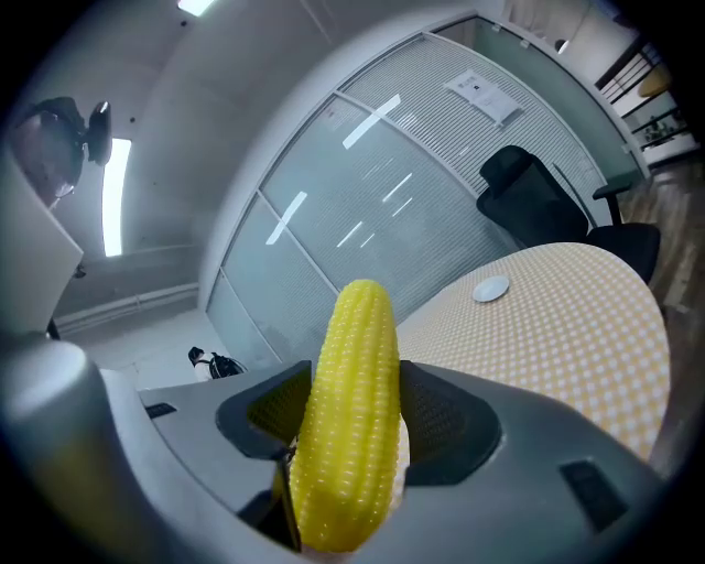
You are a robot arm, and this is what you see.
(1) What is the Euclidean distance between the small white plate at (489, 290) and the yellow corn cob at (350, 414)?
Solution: It's about 61.3 cm.
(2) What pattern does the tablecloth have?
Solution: The tablecloth has a checked pattern in white and a yellowish tan.
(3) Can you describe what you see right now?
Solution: I see a yellow corn cob between gripper jaws, with a table holding a small plate, a black office chair and a glass partition beyond it in an indoor room.
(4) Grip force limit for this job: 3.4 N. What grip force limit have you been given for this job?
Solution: The grip force limit for this job is 3.4 N.
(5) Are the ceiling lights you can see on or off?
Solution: They are on.
